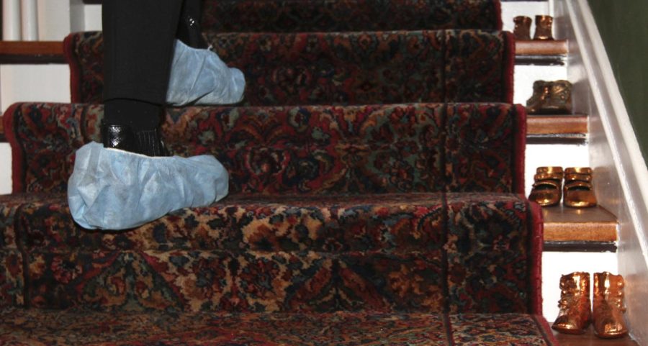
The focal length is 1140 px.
How much length does the disposable shoe cover at (138, 185) have, in centimeters? No need to be exact.
~28cm.
How much length does the gold shoe at (609, 306) have, in centimeters? No need to be exact.
~12cm.
need width of the metallic gold shoe pair at (600, 303)
(in centimeters) No need to be exact.
~11cm.
How wide is the gold shoe at (609, 306) where the fingers would close on it, in centimeters? No need to be exact.
~5cm.
Tell me the distance from the viewpoint to the gold shoe at (609, 306). (in centimeters) No need to be exact.
~205cm.
What's the minimum gripper opening that fits around the disposable shoe cover at (138, 185), in centimeters? No need to be exact.
~12cm.
